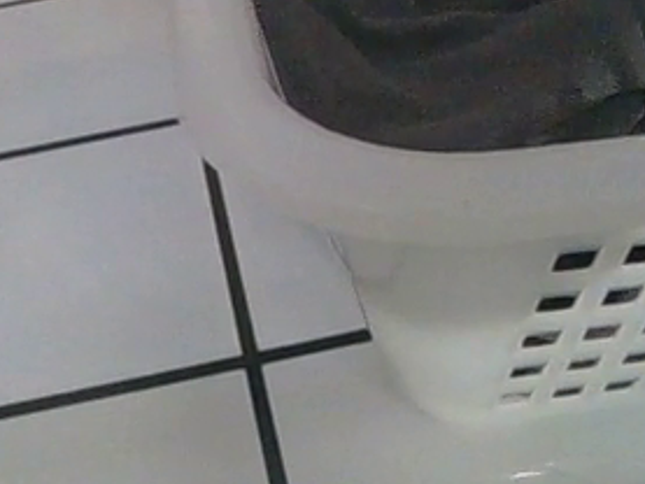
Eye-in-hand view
Is the basket @ <436, 203> nearer than 20 centimeters to the camera or not?
A. Yes
B. No
Answer:
A
Need depth of the spot at pixel <641, 129> from the camera.
A. 16.1 centimeters
B. 25.6 centimeters
Answer:
A
Of the two, the spot at pixel <394, 289> and the spot at pixel <550, 382>, which is closest to the camera?
A. the spot at pixel <550, 382>
B. the spot at pixel <394, 289>
Answer:
B
In this photo, does the spot at pixel <594, 322> lie less than 9 centimeters from the point the shot was taken from?
A. No
B. Yes
Answer:
A
Which has the lower depth value, the spot at pixel <103, 259> or the spot at pixel <450, 329>?
A. the spot at pixel <103, 259>
B. the spot at pixel <450, 329>
Answer:
B
Distance between the basket @ <436, 203> and the spot at pixel <550, 382> please
A. 18.7 centimeters
B. 79.1 centimeters
C. 38.5 centimeters
D. 9.1 centimeters
Answer:
D
Depth reading at the spot at pixel <282, 82>?
A. 7.6 centimeters
B. 14.4 centimeters
Answer:
B
